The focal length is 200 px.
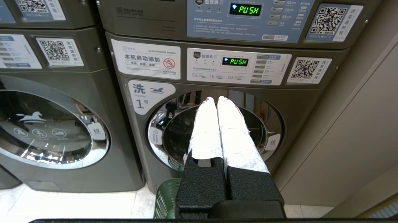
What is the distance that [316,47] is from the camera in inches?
20.49

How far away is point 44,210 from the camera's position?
3.647ft

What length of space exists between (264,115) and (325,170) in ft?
1.634

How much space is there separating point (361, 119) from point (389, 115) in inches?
3.27

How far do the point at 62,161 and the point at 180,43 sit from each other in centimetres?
83.2

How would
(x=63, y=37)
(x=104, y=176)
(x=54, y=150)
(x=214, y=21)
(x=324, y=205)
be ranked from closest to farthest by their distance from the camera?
(x=214, y=21) < (x=63, y=37) < (x=54, y=150) < (x=104, y=176) < (x=324, y=205)

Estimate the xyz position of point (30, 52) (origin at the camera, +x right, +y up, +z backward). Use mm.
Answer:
(-469, 165, -558)

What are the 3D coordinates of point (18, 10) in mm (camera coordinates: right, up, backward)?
(-436, 244, -485)

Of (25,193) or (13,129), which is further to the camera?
(25,193)

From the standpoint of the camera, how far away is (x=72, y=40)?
54.7cm

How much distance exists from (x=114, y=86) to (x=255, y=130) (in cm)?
53.9

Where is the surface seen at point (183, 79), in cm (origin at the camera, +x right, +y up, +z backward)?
(-4.5, 9.5, -59.5)

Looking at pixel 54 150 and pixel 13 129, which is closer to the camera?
pixel 13 129

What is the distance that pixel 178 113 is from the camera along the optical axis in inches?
27.90

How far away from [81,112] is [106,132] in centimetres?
13.2

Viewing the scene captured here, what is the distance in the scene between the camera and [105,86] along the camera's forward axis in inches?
26.54

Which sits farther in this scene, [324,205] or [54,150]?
[324,205]

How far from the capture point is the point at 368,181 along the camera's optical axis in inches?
38.69

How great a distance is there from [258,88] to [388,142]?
61.4cm

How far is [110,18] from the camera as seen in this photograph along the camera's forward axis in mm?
491

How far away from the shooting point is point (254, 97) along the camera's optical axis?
644 millimetres

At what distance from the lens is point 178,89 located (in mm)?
625

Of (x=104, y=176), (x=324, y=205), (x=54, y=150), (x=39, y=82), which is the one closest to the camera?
(x=39, y=82)
